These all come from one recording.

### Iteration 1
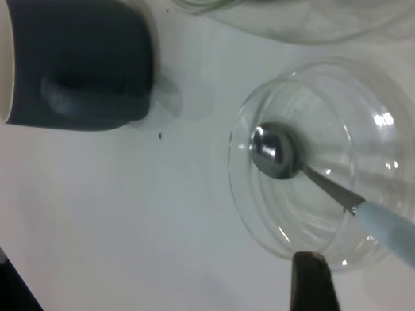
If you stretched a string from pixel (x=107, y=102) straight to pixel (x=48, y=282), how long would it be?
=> 39.3 cm

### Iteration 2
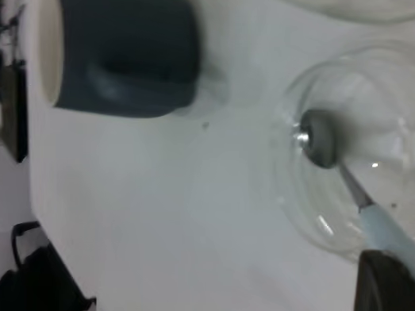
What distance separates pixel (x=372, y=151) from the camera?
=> 19.5 cm
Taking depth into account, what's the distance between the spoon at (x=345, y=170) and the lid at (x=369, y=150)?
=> 1.5 cm
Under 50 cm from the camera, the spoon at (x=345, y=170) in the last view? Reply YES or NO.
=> YES
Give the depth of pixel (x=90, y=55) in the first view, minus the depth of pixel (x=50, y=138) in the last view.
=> -46.2 cm
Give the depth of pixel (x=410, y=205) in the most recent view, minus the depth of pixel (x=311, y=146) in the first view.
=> -3.2 cm
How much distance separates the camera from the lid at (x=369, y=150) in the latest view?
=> 19.7 cm
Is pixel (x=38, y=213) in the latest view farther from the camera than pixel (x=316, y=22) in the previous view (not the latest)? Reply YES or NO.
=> YES
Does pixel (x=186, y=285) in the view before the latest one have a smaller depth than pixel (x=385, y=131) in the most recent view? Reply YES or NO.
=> NO
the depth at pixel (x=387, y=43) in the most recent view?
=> 18.5 cm
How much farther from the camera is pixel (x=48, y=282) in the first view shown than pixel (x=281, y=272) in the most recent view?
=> 34.5 cm
